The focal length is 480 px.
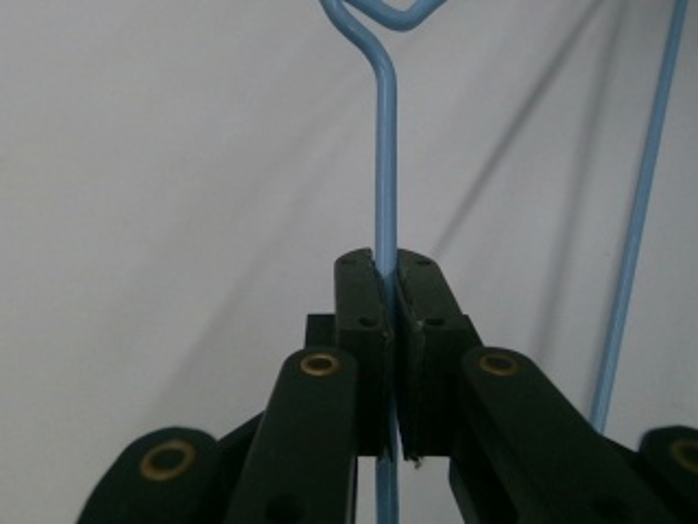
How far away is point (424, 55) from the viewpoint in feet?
0.677

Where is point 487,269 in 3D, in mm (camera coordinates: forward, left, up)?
(171, -49, -3)

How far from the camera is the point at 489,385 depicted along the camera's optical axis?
0.069 m

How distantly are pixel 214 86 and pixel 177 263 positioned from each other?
86mm

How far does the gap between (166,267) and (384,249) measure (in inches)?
4.45

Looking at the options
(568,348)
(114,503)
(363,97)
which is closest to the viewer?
(114,503)

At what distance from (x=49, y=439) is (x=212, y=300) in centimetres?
7.7

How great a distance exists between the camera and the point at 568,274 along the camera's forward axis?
16.7 centimetres

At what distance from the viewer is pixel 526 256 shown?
0.171m

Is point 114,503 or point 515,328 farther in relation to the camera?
point 515,328

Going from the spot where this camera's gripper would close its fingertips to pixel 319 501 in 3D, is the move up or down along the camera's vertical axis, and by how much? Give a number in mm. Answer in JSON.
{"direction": "down", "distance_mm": 18}

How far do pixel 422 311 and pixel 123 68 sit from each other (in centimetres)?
21.4

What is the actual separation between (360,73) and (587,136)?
96 millimetres

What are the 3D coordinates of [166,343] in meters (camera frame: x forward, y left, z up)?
(0.175, 0.068, -0.031)

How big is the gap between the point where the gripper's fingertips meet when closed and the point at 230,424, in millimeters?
83

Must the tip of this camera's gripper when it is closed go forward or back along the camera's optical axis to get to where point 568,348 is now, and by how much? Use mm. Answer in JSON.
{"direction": "forward", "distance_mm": 45}

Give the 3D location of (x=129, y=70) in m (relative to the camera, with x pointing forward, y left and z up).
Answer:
(0.224, 0.106, 0.092)

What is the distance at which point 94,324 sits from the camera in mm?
181

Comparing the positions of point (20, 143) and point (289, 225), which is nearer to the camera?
point (289, 225)

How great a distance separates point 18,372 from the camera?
17.8 centimetres

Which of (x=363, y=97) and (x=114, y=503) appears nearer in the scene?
(x=114, y=503)

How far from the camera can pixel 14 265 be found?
19.5 cm

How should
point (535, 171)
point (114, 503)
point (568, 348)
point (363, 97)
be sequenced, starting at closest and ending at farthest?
point (114, 503), point (568, 348), point (535, 171), point (363, 97)

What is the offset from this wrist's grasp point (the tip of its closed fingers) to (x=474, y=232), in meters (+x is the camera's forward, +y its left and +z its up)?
(0.062, -0.040, 0.018)

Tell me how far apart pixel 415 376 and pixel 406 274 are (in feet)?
0.079

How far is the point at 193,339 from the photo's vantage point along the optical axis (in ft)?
0.573

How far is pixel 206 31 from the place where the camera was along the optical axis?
22.7cm
